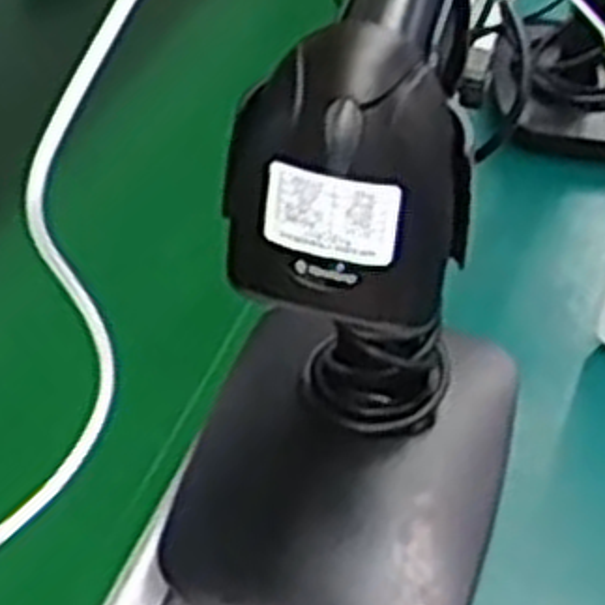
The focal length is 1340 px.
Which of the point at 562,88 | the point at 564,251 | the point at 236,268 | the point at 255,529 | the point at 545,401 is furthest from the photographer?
the point at 562,88

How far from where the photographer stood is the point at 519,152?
2.459ft

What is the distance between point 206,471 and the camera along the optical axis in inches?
21.18

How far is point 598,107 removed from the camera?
0.764 metres

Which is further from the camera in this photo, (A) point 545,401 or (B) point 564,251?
(B) point 564,251

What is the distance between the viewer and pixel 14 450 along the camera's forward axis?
0.573m

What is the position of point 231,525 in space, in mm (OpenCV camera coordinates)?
(-28, 87, 527)

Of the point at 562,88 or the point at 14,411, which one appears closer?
the point at 14,411

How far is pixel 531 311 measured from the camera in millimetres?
677

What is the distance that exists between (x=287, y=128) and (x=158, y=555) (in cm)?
20.6

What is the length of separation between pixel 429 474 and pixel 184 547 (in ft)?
0.335

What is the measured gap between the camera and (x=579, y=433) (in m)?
0.593

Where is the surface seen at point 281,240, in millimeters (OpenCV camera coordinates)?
(-6, -18, 395)

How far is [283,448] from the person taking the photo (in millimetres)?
548

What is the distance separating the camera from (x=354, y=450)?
551 millimetres

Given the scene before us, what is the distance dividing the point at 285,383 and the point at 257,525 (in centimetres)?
6.8

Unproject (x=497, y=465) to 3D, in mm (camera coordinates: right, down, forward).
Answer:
(80, 67, 551)

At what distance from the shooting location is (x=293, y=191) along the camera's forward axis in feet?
1.269

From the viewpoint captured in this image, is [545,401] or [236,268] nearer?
[236,268]

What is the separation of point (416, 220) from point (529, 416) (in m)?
0.229

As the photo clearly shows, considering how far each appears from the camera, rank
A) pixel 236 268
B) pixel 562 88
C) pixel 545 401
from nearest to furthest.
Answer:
pixel 236 268
pixel 545 401
pixel 562 88

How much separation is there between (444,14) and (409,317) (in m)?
0.094

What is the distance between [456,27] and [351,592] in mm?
223
